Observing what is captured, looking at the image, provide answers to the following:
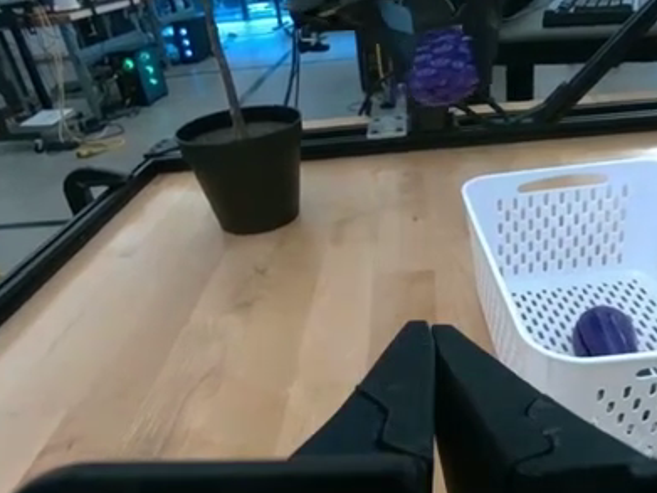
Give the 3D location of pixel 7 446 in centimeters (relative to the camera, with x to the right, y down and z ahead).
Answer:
(-19.4, 12.2, 34.9)

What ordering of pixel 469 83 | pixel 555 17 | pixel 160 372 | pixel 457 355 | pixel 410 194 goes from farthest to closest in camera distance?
pixel 555 17, pixel 410 194, pixel 160 372, pixel 469 83, pixel 457 355

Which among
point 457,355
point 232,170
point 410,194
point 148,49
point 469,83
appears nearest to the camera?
point 457,355

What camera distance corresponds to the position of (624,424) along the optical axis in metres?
0.230

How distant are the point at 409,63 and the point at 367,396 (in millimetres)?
308

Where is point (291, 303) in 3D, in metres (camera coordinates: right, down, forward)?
(-0.028, 0.045, 0.432)

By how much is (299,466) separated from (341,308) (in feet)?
1.249

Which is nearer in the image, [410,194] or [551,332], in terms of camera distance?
[551,332]

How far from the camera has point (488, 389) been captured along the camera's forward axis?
0.245 ft

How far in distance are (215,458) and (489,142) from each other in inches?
19.99

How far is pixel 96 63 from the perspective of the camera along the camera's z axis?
180.26 inches

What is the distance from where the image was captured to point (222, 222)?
0.559 metres

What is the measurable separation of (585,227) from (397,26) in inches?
7.48

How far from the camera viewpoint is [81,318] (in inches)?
18.28

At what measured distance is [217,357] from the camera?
1.281 ft

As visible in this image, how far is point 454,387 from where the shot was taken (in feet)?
0.262

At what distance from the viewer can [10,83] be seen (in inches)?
166.70

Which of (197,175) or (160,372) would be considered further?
(197,175)

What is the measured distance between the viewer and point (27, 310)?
493 millimetres

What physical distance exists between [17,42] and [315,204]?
4209 mm

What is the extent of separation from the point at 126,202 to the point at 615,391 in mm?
594

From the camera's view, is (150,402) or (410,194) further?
(410,194)

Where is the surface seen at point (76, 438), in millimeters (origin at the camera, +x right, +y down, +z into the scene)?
(-153, 117, 345)
